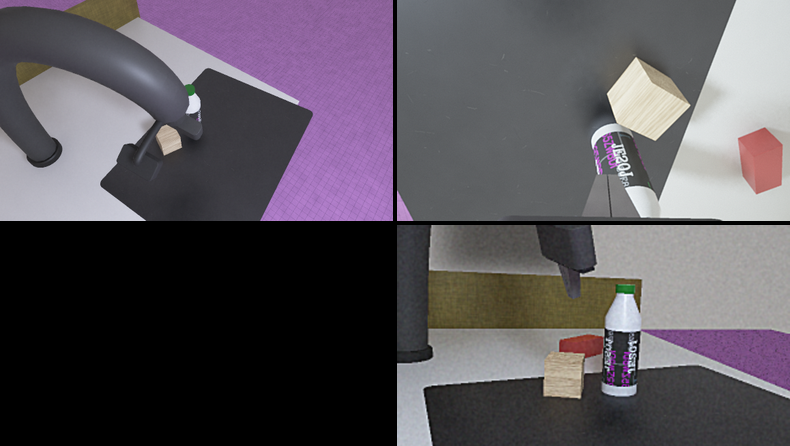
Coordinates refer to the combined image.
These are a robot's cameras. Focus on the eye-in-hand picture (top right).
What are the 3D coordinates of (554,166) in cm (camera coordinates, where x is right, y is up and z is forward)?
(-5.6, -8.0, 38.7)

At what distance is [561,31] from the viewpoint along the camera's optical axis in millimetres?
271

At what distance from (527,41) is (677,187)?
348mm

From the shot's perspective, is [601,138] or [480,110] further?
[601,138]

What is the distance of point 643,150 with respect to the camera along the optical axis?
0.394 meters

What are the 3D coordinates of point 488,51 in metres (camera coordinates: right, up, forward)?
(-0.106, 0.059, 0.272)

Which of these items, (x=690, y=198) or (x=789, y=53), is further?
(x=690, y=198)

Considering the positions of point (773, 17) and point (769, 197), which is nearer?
point (773, 17)

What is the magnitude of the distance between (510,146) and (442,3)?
0.182 m

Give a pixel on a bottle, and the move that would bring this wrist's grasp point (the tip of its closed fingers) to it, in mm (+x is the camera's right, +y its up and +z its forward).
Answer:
[626, 164], offset (27, -12, 119)

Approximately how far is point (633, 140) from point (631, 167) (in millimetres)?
55

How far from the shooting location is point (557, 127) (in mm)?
344

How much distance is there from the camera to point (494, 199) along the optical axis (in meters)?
0.411

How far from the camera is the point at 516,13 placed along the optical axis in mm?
255

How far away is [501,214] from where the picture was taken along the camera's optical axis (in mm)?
436

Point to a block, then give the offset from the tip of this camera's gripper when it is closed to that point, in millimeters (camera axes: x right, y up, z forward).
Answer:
[646, 100], offset (44, 57, 89)

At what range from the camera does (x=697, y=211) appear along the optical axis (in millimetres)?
519

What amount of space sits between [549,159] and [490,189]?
0.102 meters

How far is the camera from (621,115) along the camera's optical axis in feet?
0.913
